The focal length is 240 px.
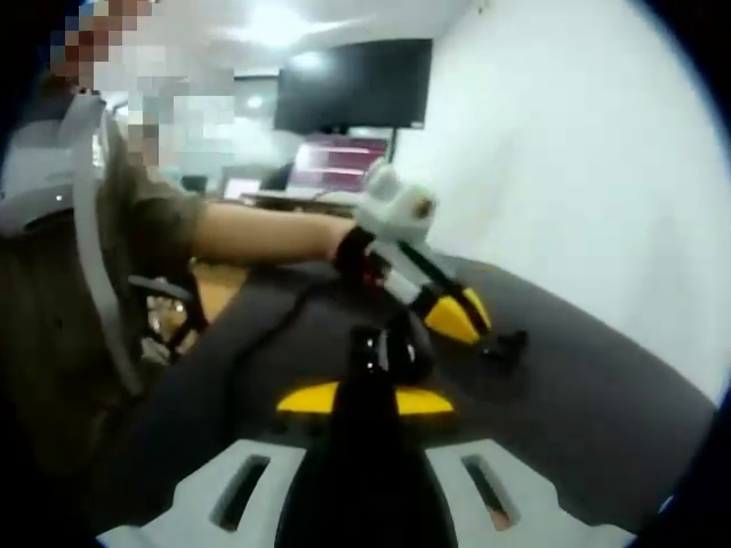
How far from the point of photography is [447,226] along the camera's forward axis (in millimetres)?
1196

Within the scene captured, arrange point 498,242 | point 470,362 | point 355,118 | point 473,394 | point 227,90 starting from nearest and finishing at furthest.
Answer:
point 473,394, point 470,362, point 355,118, point 498,242, point 227,90

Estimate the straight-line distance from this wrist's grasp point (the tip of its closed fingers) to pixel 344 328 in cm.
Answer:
8.2

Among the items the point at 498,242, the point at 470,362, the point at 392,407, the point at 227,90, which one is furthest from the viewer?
the point at 227,90

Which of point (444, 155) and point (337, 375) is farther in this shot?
point (444, 155)

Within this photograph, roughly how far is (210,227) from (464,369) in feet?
1.091

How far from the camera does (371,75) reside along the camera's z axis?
1.993 feet

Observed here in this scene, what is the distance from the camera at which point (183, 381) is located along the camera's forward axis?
0.099 meters

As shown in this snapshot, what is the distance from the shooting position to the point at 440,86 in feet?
4.004

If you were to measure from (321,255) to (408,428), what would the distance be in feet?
0.834

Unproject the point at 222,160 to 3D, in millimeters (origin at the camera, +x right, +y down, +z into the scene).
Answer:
(-1682, -1356, 2247)

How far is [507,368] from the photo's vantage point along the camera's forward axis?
169 mm

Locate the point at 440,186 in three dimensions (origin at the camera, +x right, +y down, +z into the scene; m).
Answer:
(0.433, -0.514, 1.284)

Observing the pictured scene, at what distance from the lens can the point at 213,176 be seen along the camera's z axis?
7.412ft

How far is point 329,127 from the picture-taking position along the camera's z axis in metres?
0.747

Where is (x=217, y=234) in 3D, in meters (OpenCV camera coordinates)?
(-0.196, -0.055, 0.276)

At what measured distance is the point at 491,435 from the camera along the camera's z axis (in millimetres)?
99

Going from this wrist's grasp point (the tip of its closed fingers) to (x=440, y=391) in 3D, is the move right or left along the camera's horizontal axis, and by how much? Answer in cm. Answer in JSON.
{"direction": "right", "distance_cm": 3.7}

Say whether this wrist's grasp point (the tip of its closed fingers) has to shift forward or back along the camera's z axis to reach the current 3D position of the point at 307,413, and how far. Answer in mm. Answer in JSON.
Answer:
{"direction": "back", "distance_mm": 50}

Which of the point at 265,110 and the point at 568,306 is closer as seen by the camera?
the point at 568,306

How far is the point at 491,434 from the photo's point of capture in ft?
0.328

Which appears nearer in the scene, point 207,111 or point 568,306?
point 568,306

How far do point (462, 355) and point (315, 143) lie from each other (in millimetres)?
913

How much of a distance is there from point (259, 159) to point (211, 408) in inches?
114.64

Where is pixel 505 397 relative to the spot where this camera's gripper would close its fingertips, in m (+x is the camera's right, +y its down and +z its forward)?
(0.086, 0.030, 0.004)

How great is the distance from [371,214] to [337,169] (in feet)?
2.169

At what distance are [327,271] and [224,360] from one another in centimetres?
24.4
